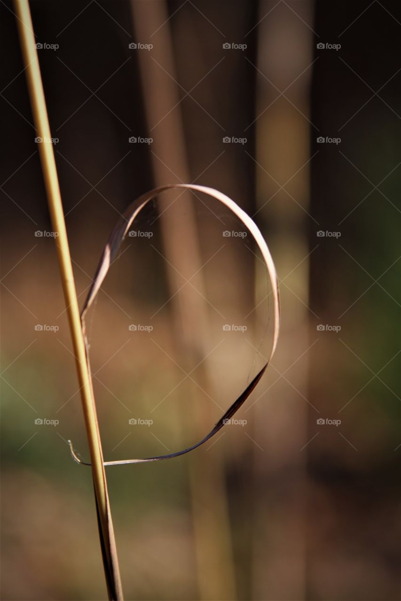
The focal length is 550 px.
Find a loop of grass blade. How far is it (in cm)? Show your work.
Location: (107, 263)
Endpoints: (179, 184), (184, 453)
Span in pixels = √((184 - 179)² + (453 - 184)²) = 269 px
Real span ≈ 6.5 cm
Depth = focal length · real span / span in pixels = 550 · 6.5 / 269 = 13.3 cm
